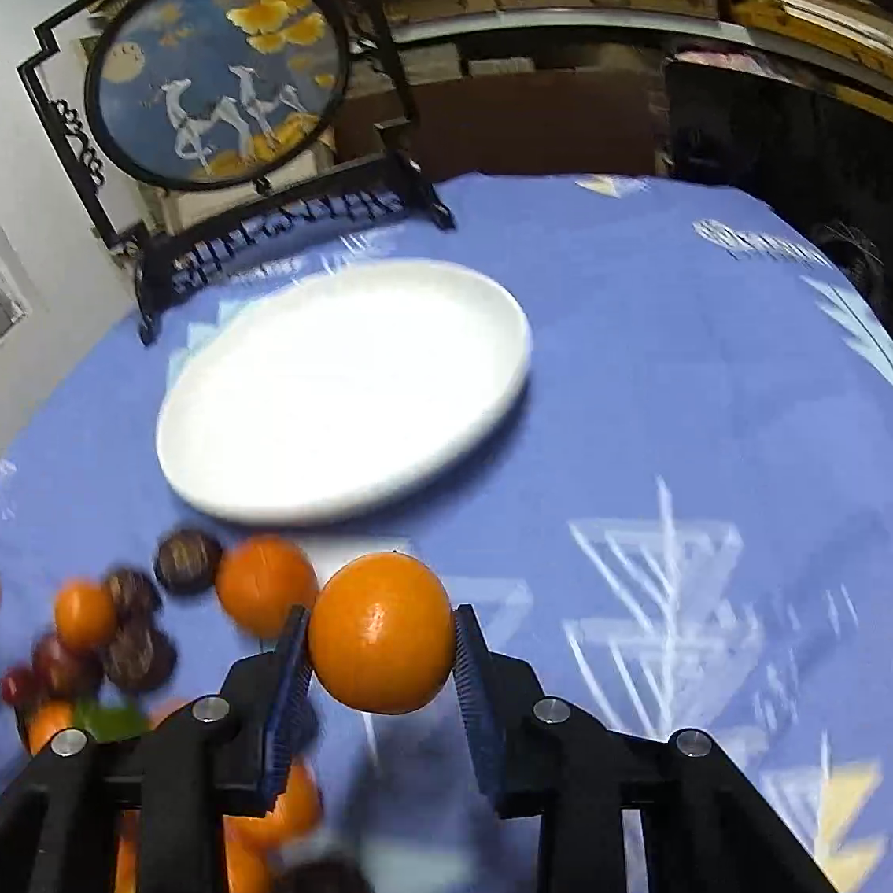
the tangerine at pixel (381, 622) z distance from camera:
10.5 centimeters
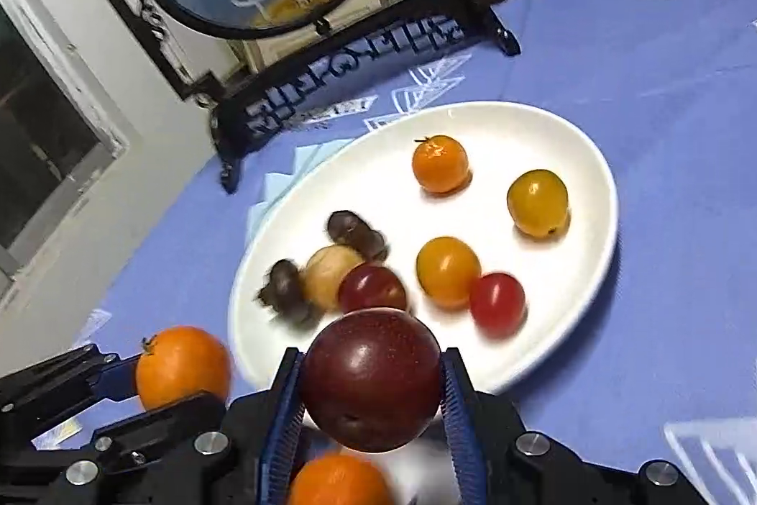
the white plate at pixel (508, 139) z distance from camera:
30.6 centimeters
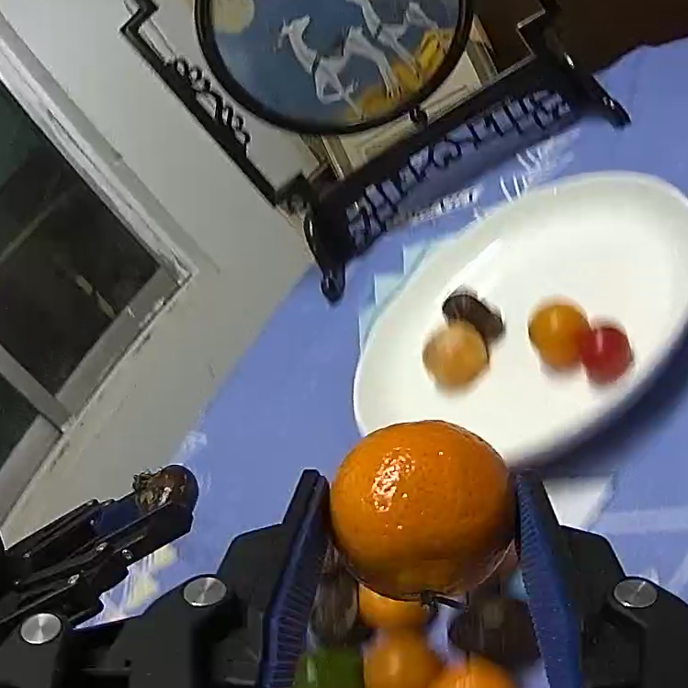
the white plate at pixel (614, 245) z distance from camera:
37.6 centimeters
